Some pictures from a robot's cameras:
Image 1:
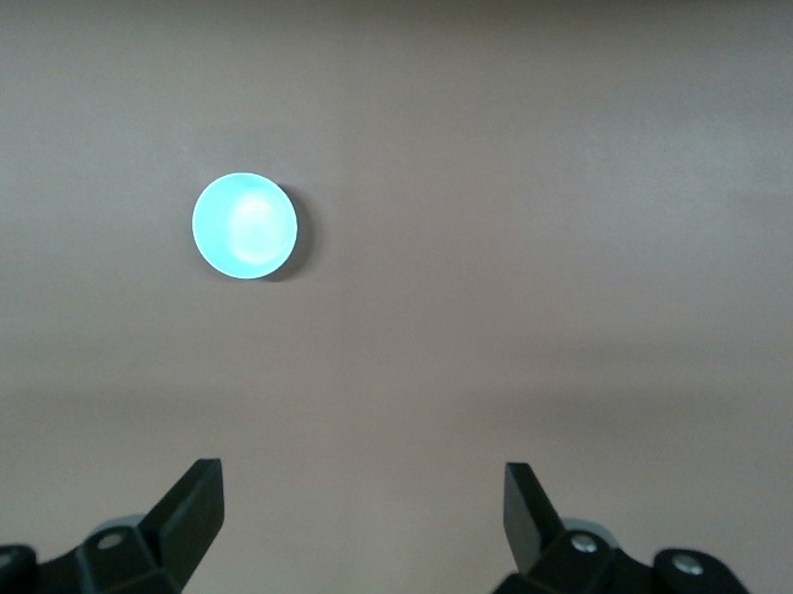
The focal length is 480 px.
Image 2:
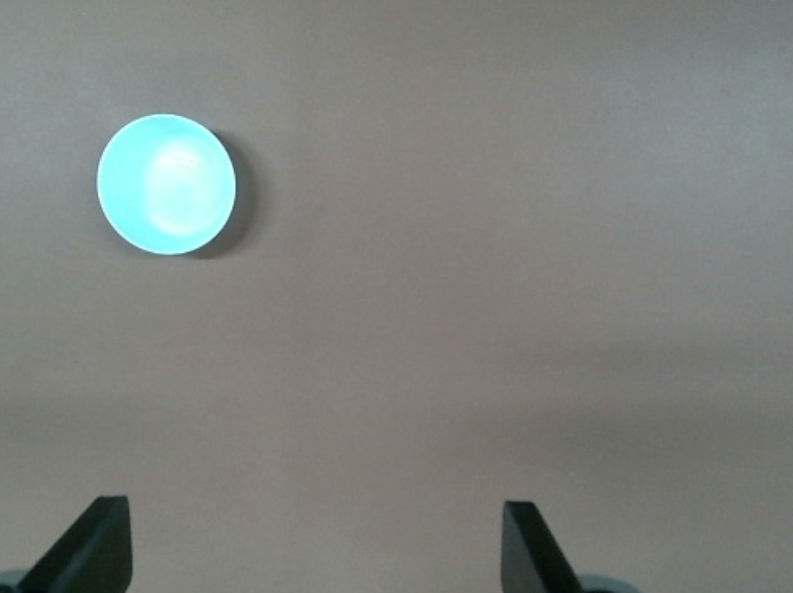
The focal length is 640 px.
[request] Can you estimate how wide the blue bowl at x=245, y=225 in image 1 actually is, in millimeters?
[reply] It's about 122 millimeters across.
